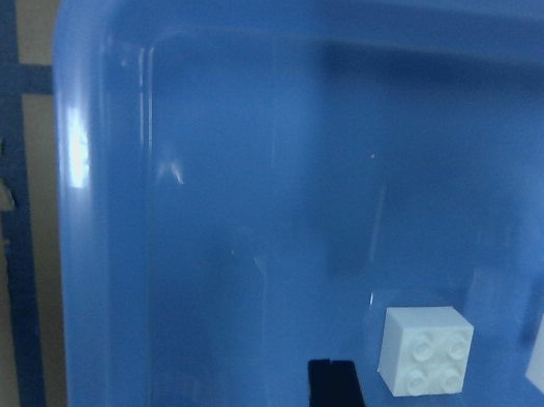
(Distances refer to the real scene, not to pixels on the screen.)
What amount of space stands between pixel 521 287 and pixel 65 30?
0.211 m

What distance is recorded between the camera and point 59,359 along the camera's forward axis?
195 mm

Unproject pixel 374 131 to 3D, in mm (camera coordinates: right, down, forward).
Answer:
(41, -29, 190)

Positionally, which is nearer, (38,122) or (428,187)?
(38,122)

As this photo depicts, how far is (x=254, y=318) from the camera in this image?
202 millimetres

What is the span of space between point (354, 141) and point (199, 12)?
0.074 metres

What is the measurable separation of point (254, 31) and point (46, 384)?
0.162 m

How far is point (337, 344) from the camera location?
0.212 meters

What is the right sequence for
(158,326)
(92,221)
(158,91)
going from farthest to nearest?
(158,326), (158,91), (92,221)

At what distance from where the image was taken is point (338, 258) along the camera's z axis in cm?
20.1

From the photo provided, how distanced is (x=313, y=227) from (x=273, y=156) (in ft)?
0.112

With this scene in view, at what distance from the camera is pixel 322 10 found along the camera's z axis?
0.156 meters

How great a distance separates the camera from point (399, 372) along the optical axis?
0.197m

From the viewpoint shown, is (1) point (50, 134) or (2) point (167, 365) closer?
(1) point (50, 134)

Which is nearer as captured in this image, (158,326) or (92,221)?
(92,221)

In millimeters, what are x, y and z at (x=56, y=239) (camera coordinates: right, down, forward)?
(-81, 13, 184)

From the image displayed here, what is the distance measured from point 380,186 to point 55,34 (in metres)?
0.126

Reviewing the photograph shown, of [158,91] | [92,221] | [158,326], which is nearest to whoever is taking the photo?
[92,221]

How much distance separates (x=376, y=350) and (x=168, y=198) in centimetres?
11.6

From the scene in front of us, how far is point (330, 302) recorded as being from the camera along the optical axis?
206 mm

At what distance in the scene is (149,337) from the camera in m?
0.196

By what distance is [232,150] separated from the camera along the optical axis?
0.184 m

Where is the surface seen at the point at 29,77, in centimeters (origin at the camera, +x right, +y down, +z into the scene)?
(-8.3, -4.3, 16.9)
